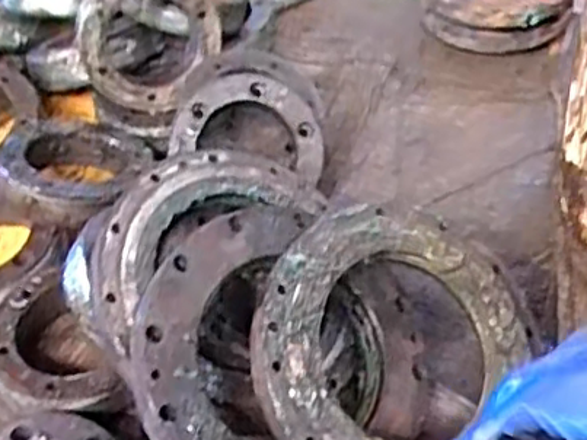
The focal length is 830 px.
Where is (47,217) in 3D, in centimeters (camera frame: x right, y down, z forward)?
(-23.2, -0.2, 78.9)

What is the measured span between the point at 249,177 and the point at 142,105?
225 mm

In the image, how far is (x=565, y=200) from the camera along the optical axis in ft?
2.68

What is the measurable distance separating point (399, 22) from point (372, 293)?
500mm

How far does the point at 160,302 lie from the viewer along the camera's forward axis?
2.061 feet

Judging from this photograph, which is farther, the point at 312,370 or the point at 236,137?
the point at 236,137

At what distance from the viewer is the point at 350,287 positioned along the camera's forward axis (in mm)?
714

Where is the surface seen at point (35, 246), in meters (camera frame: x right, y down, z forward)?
(-0.244, 0.025, 0.792)

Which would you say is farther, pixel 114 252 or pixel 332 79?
pixel 332 79

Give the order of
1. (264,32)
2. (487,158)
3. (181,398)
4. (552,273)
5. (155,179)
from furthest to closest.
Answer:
(264,32) → (487,158) → (552,273) → (155,179) → (181,398)

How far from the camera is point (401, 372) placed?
699 millimetres

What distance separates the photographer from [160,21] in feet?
3.09

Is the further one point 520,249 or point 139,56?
point 139,56

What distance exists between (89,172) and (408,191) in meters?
0.34

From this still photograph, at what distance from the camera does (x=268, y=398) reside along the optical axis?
614mm

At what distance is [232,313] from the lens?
0.75 m

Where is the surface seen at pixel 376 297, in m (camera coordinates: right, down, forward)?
(0.070, 0.066, 0.704)

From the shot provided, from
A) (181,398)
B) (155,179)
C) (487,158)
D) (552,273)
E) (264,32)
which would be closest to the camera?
(181,398)

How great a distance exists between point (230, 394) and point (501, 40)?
0.57m

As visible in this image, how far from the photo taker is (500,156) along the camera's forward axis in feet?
2.97

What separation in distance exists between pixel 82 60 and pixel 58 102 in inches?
3.88

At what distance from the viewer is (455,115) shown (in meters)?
0.95

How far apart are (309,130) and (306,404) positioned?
0.32m
